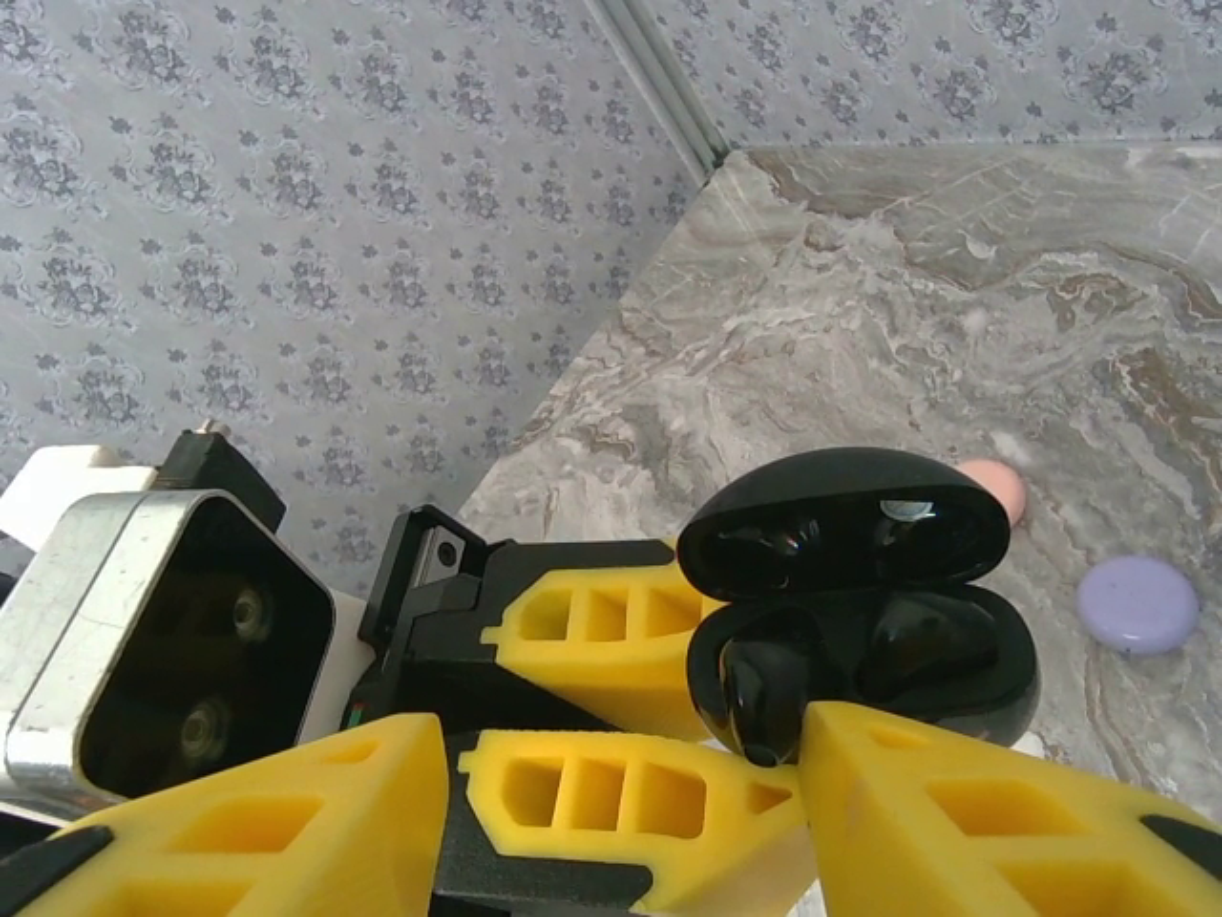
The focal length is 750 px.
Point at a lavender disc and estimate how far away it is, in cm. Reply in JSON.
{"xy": [1138, 604], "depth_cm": 35.4}
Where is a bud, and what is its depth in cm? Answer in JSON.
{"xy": [760, 698], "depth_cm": 10.4}
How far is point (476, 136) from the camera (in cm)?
71.3
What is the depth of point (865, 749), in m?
0.076
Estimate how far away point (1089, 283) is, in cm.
48.5
